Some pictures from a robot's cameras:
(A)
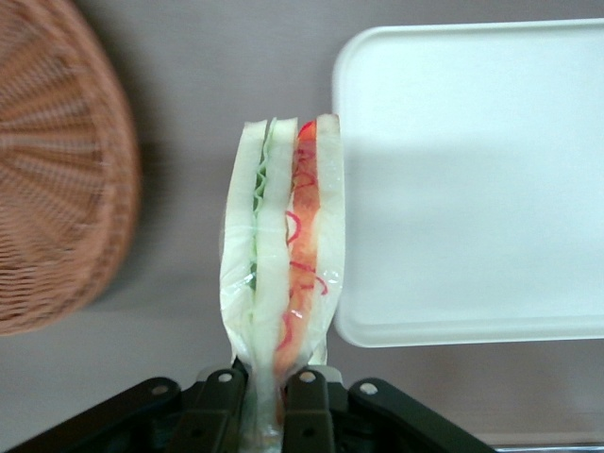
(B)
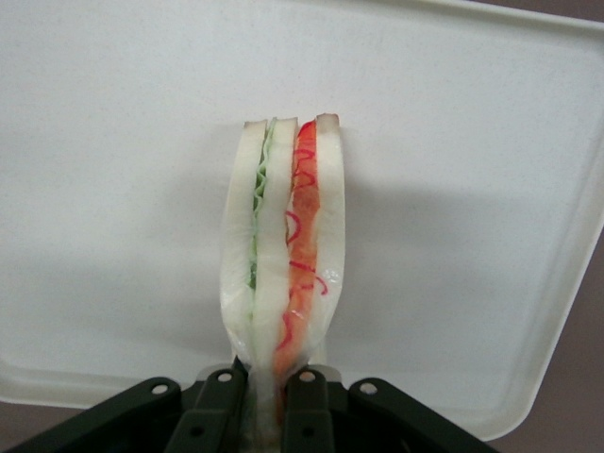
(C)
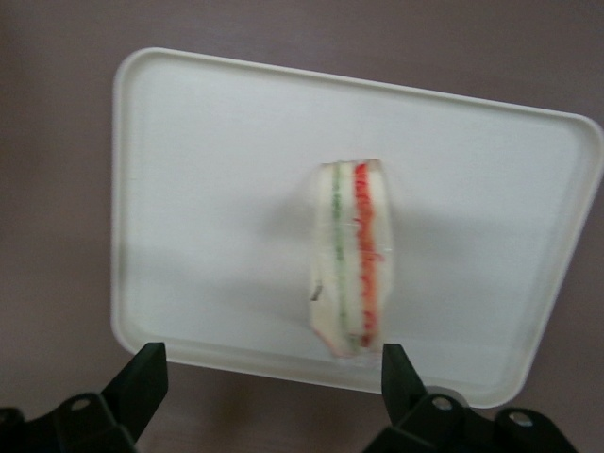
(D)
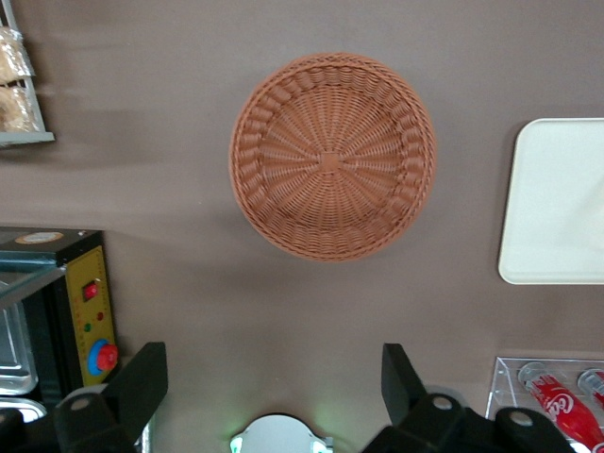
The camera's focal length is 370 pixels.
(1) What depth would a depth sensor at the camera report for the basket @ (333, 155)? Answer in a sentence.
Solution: It's 556 mm away.
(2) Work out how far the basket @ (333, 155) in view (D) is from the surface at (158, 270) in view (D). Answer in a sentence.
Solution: It comes to 359 mm.
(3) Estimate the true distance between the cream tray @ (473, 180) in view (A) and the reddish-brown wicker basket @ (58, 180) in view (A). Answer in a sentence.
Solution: The distance is about 325 mm.
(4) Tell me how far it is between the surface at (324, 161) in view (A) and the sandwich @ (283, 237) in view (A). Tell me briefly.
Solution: approx 42 mm
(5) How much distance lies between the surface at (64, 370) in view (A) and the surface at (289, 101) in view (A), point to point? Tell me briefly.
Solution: 341 mm
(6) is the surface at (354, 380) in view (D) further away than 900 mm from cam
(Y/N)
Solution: N.
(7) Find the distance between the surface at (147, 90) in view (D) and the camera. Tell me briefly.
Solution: Close to 552 mm.
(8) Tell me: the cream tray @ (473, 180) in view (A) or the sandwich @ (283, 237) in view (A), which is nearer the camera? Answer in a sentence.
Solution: The sandwich is closer to the camera.
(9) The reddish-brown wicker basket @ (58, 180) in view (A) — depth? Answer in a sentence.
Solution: That's 279 mm.
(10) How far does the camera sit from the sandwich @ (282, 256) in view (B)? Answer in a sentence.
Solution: Its depth is about 142 mm.
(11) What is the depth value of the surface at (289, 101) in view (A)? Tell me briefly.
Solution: Around 273 mm.
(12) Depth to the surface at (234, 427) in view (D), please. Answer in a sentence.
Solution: The depth is 724 mm.
